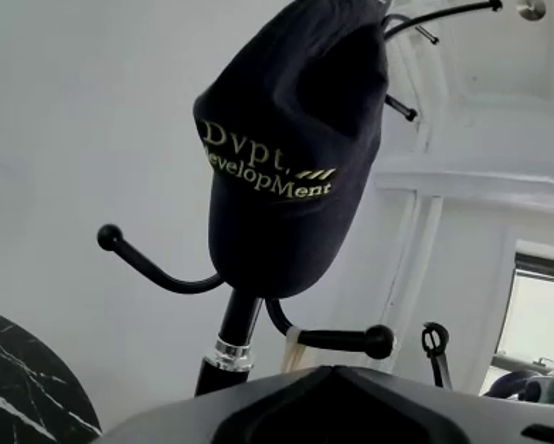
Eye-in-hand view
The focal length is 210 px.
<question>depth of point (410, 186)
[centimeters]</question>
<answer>138.1 cm.</answer>
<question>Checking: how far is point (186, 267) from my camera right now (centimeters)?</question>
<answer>74.7 cm.</answer>
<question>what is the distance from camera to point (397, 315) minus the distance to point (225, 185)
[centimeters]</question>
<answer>101.9 cm.</answer>
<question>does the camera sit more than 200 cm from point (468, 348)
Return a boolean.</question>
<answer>False</answer>
